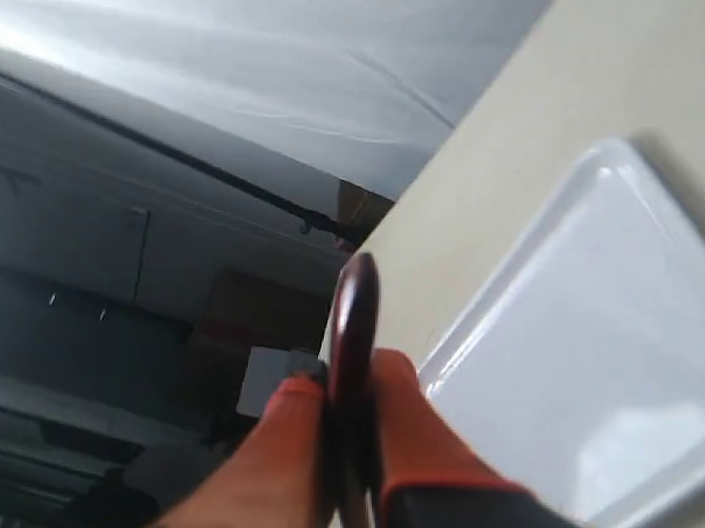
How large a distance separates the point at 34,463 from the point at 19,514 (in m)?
0.307

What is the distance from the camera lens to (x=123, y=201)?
1688mm

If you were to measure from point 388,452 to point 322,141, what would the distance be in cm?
80.7

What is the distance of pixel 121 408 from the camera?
288.1 centimetres

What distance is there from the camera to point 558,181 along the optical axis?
38.1 centimetres

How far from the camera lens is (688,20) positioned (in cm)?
30.5

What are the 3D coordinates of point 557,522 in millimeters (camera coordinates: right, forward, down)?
(22, 63, 27)

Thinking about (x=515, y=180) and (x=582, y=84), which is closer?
(x=582, y=84)

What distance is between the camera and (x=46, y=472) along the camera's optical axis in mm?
3454

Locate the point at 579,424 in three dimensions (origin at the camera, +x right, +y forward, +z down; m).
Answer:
(0.110, 0.286, 0.078)

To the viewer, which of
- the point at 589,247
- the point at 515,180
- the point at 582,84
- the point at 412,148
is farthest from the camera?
the point at 412,148

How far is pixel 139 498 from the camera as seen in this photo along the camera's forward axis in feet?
5.057

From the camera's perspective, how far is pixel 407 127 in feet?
2.623

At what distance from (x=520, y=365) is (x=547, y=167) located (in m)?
0.141

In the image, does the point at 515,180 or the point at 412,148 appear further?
the point at 412,148

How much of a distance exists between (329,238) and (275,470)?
154.4 centimetres

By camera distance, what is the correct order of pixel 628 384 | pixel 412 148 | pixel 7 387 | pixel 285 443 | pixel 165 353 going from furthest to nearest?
pixel 7 387 → pixel 165 353 → pixel 412 148 → pixel 628 384 → pixel 285 443

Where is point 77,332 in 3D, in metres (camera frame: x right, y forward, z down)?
(-1.125, 2.368, 0.279)

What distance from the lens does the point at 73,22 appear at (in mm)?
781

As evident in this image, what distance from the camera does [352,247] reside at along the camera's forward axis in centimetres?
101.7

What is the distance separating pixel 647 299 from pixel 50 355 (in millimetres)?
2792

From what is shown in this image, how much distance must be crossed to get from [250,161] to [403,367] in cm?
113.4

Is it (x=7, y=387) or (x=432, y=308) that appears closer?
(x=432, y=308)
